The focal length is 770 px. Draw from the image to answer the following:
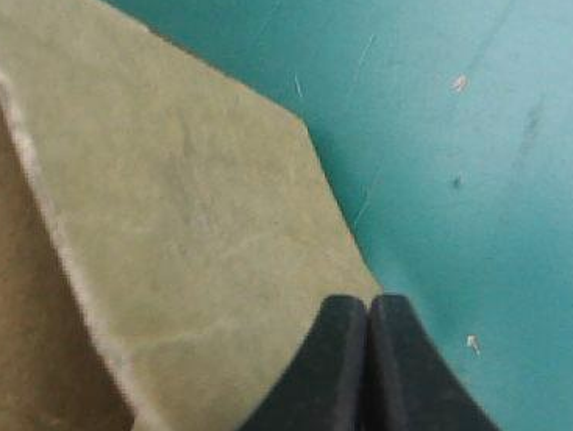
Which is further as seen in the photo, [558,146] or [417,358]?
[558,146]

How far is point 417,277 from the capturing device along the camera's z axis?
296 mm

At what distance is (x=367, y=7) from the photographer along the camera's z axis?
30.0cm

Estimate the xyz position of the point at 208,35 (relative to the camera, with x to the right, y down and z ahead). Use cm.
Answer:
(-3.2, -7.5, 31.9)

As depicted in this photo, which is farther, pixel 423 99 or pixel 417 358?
pixel 423 99

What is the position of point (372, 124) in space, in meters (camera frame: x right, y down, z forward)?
(0.034, -0.036, 0.300)

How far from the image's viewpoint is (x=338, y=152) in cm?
30.4

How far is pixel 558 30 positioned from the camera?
27.8cm

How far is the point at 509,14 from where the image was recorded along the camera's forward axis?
28.3cm

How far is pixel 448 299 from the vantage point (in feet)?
0.961

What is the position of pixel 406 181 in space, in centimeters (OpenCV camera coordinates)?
(4.7, -1.3, 29.7)

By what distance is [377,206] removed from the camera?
0.300 meters

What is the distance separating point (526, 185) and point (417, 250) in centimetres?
4.8

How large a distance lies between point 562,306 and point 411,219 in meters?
0.064

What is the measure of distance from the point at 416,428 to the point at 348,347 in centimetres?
2.0

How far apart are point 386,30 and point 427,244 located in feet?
0.281

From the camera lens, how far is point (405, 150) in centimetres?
29.7

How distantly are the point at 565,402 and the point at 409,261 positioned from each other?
2.97 inches

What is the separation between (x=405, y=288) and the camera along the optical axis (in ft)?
0.977

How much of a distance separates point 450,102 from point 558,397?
0.116m
